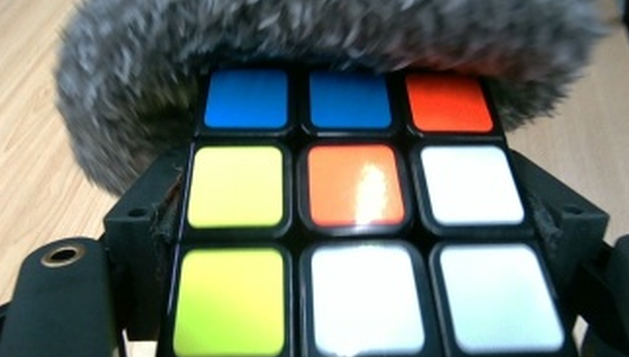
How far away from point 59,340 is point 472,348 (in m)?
0.057

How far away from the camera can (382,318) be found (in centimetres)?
6.4

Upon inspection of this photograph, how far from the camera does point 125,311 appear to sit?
7.3 cm

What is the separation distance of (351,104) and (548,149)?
0.590 ft

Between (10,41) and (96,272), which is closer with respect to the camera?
(96,272)

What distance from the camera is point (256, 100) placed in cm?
8.4

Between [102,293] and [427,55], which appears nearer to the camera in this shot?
[102,293]

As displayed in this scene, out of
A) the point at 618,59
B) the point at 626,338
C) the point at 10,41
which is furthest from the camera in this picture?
the point at 10,41

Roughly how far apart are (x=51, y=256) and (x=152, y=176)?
0.077 ft

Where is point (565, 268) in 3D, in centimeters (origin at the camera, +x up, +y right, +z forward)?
(-1.6, 4.4, 7.4)

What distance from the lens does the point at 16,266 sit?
0.243 metres

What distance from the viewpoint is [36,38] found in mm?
404

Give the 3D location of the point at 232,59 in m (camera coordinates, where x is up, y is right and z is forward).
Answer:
(0.024, -0.017, 0.087)

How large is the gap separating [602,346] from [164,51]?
0.101 metres

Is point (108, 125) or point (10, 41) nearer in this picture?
point (108, 125)

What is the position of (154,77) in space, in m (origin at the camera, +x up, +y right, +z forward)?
(0.024, -0.037, 0.099)

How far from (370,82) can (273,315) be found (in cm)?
5.0

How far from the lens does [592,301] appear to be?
0.070m

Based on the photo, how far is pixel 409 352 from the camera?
6.1 cm

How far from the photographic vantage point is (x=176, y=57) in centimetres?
8.9

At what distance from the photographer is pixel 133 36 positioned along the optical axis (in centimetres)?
9.3

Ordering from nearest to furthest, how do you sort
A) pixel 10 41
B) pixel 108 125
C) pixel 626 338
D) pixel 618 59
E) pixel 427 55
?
1. pixel 626 338
2. pixel 427 55
3. pixel 108 125
4. pixel 618 59
5. pixel 10 41
